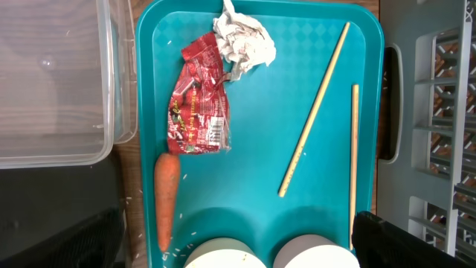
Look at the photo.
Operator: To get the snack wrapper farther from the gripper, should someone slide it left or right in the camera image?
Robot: Left.
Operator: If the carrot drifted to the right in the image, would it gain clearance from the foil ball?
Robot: No.
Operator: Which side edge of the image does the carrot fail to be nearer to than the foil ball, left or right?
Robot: Right.
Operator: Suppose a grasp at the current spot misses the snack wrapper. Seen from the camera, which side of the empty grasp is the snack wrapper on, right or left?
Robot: Left.
